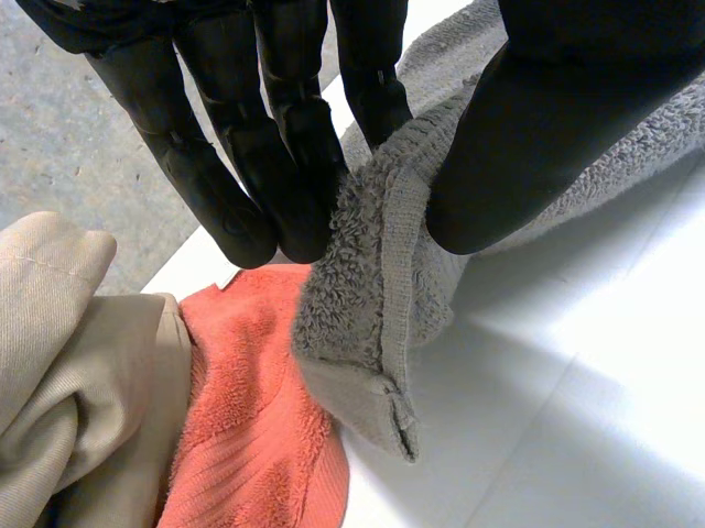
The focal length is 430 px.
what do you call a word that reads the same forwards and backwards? it's called a palindrome, like "level".
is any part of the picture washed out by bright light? yeah, the white surface on the right side is glaring and nearly blown out.
Report the depth value at the orange towel @ (253, 429). In m, please. 0.208 m.
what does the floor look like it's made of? probably concrete
How far away does the spot at pixel (176, 201) sit from the point where this was shot (m)? 0.585 m.
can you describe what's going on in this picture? a black robotic hand is reaching in from the top, with its fingers around a gray cloth on a white surface. a reddish-orange cloth and some bunched-up beige fabric are at the lower left. a speckled gray floor shows at the upper left.
